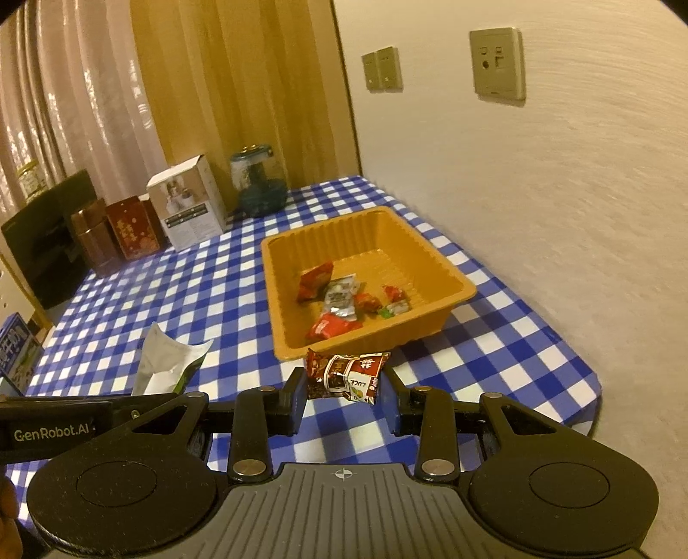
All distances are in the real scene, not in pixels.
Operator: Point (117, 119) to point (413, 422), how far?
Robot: 1.825 m
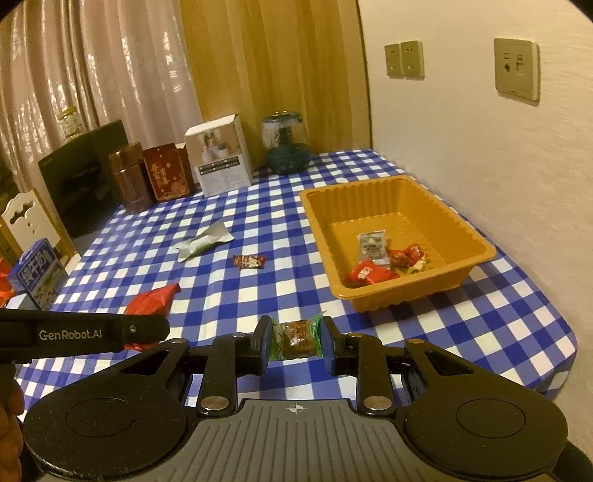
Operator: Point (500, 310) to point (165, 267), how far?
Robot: 0.541 m
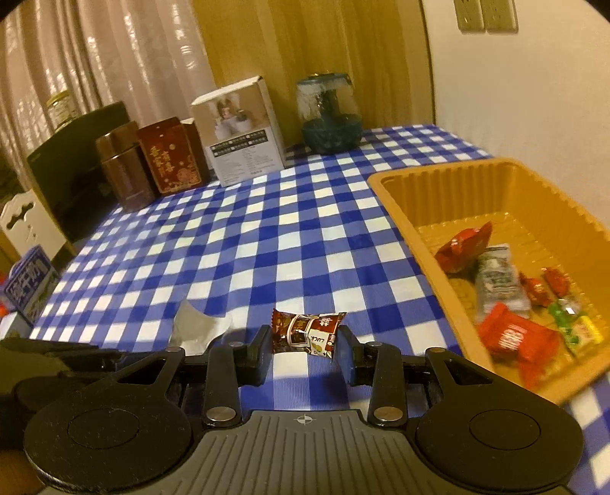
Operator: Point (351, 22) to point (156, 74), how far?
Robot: 1.158 m
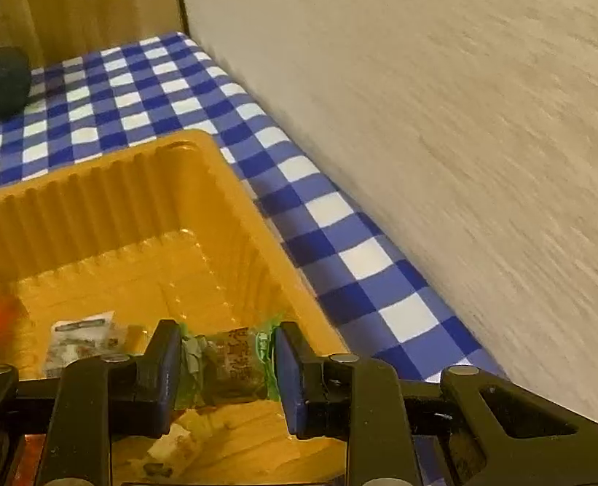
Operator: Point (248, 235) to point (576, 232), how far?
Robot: 0.167 m
